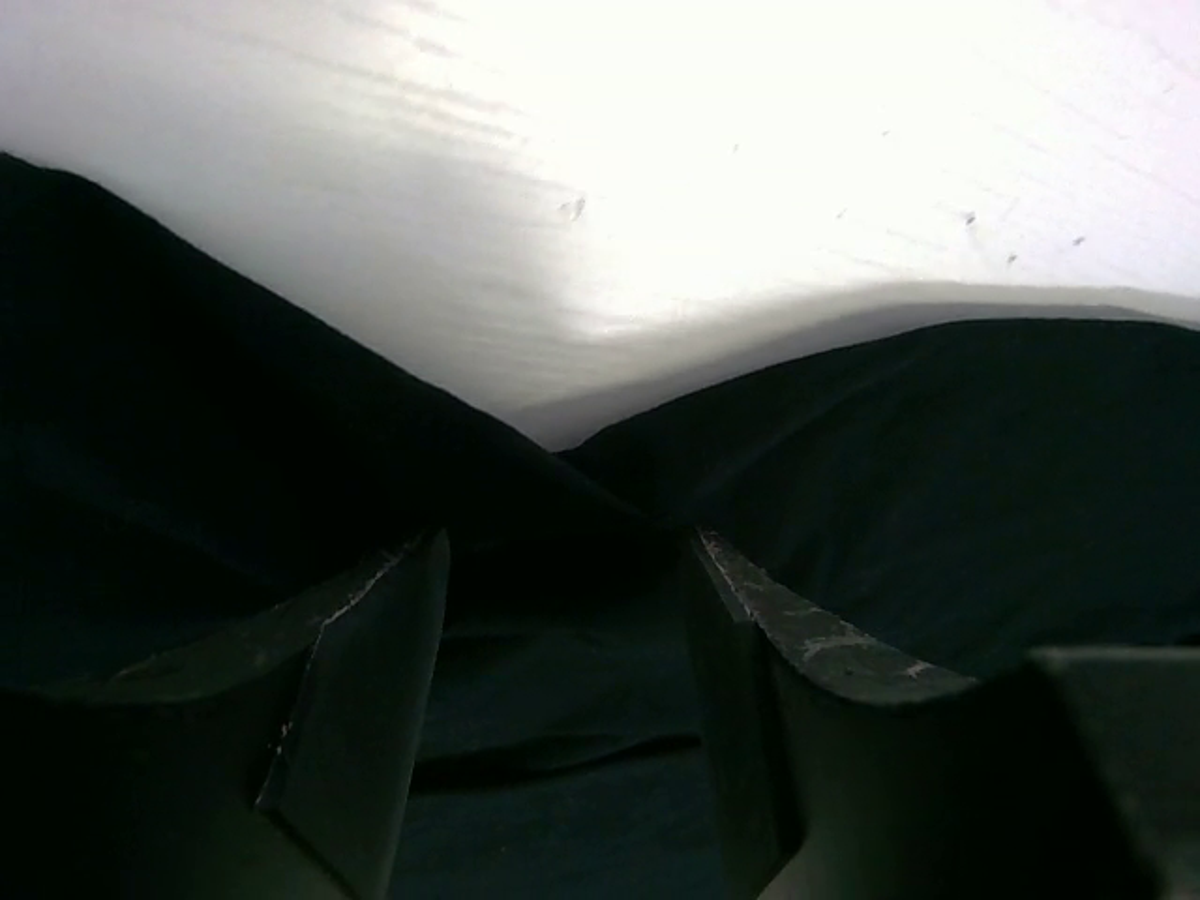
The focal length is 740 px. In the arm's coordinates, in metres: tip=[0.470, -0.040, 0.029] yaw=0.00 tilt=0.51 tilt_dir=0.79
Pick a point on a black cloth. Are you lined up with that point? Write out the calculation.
Black cloth: at (977, 488)
Where the gripper would land: (552, 528)
Offset right in the image ≈ 0.123 m
Offset up in the image ≈ -0.019 m (as if seen from straight overhead; perspective puts the point's pixel above the landing spot)
Image right, in the arm's axes = (cos(yaw), sin(yaw)) = (cos(0.00), sin(0.00)) = (1.000, 0.000)
Image up, in the arm's axes = (-sin(yaw), cos(yaw)) = (0.000, 1.000)
Move = offset right × image right + offset up × image up = 0.123 × (1.000, 0.000) + (-0.019) × (0.000, 1.000) = (0.123, -0.019) m
Target = tip + move = (0.470, -0.040) + (0.123, -0.019) = (0.593, -0.059) m
Length of the move = √(0.123² + (-0.019)²) = 0.124 m
Lined up (within 0.02 m)? 0.124 ≥ 0.02, so no
